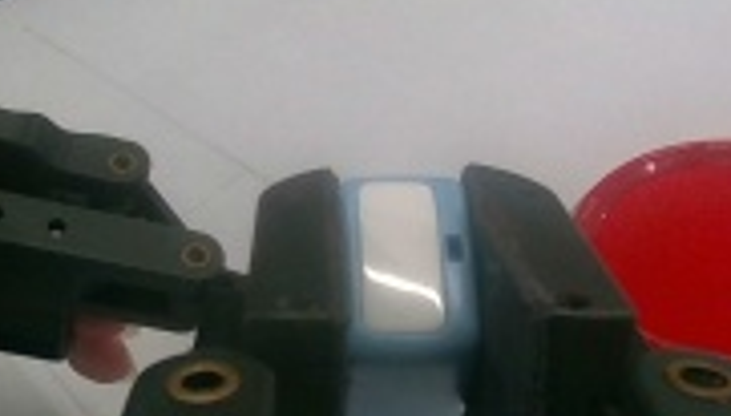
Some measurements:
(1) Compute the depth of the small stamp seen at x=401, y=317 in camera coordinates.
Solution: approximately 89mm
(2) How far does the camera sit from the spot at x=446, y=333?
Solution: approximately 89mm
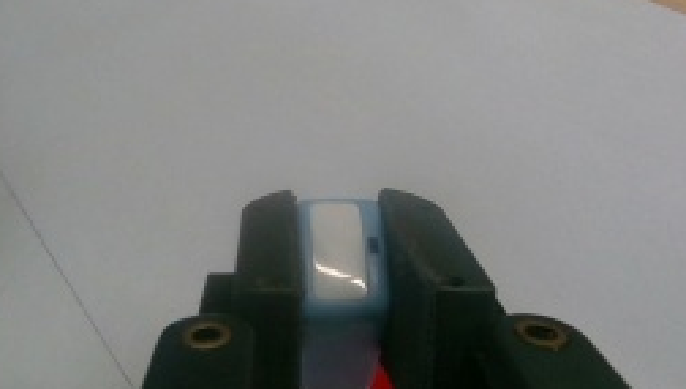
(3) Compute the depth of the stamp seen at x=336, y=292 in camera coordinates.
Solution: approximately 89mm
(4) How far does the camera sit from the spot at x=66, y=314?
Solution: approximately 175mm
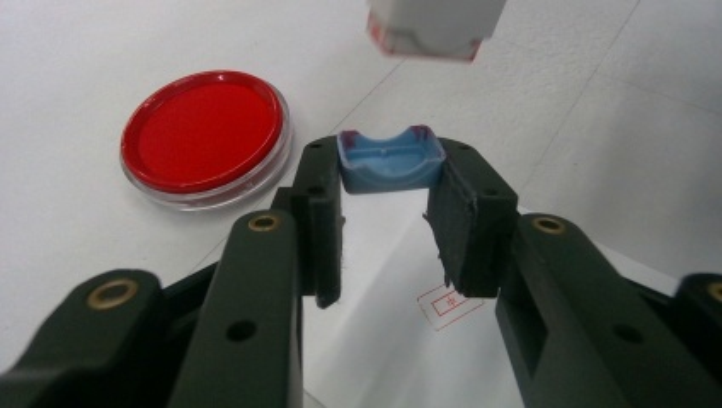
(5) Compute the depth of the spot at x=220, y=107 in camera coordinates.
Solution: approximately 183mm
(6) How far does the camera sit from the red-lidded dish seen at x=203, y=128?
Solution: approximately 177mm
